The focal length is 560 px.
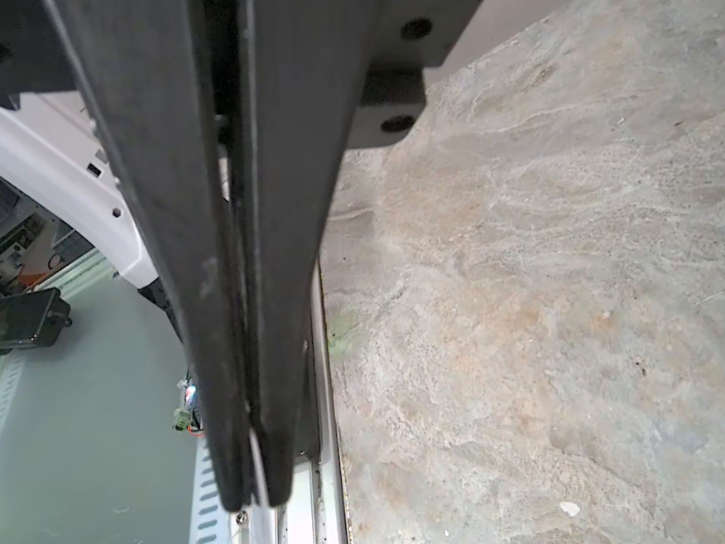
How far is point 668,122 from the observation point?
44.1 cm

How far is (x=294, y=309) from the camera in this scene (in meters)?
0.080

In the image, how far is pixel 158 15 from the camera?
6.9 cm

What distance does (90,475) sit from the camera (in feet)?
1.600

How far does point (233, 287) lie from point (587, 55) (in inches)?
20.07

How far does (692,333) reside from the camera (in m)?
0.344

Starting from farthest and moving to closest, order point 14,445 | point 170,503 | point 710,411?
point 14,445, point 170,503, point 710,411

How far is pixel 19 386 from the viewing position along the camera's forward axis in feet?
2.137

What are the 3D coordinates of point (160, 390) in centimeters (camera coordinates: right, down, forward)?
(-20.2, 11.0, 51.2)

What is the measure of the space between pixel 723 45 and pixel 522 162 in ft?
0.457

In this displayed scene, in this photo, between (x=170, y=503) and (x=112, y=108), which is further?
(x=170, y=503)

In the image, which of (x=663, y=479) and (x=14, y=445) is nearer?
(x=663, y=479)

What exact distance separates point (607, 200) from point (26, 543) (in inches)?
22.33

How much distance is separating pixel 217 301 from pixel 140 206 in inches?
0.63

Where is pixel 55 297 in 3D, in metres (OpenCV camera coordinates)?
(-0.410, 0.032, 0.673)

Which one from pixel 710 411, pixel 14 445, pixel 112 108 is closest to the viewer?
pixel 112 108

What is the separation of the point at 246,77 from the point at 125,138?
0.058 ft

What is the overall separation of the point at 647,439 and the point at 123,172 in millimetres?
319

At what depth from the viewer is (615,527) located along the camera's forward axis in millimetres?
299

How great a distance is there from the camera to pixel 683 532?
288 millimetres

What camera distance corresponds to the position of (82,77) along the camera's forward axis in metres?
0.068

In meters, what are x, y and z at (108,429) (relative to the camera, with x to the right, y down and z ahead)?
(-0.261, 0.150, 0.515)

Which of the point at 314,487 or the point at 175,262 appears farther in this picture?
the point at 314,487
